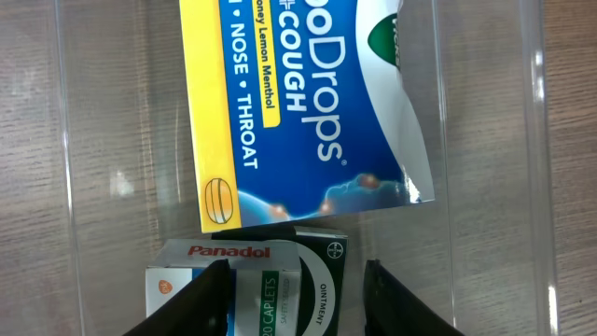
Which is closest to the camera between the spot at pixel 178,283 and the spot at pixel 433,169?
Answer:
spot at pixel 178,283
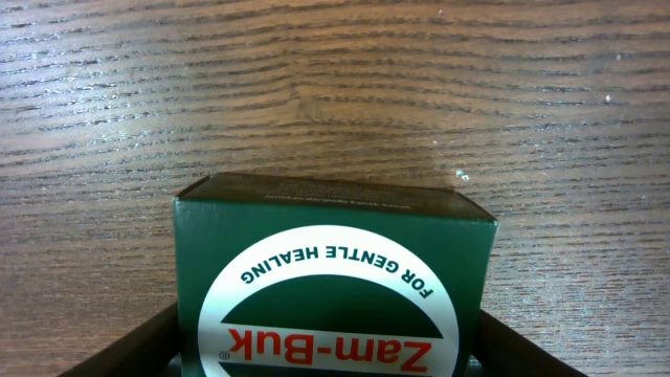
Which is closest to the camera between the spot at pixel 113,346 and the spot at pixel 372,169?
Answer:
spot at pixel 113,346
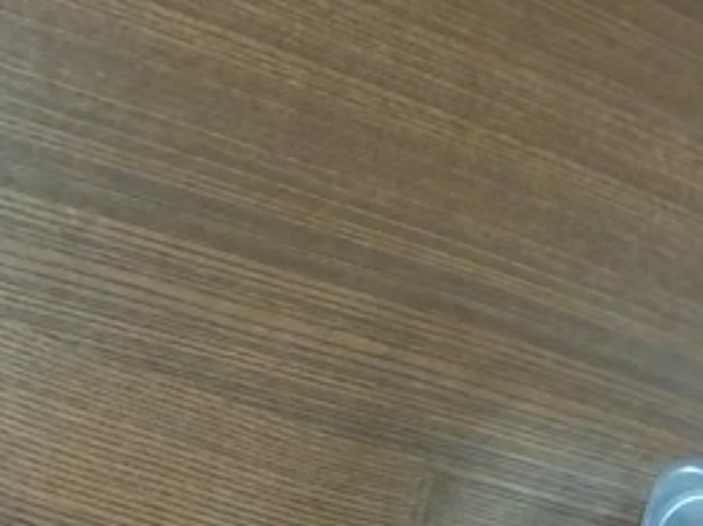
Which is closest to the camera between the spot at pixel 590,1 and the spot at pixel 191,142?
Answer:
spot at pixel 191,142
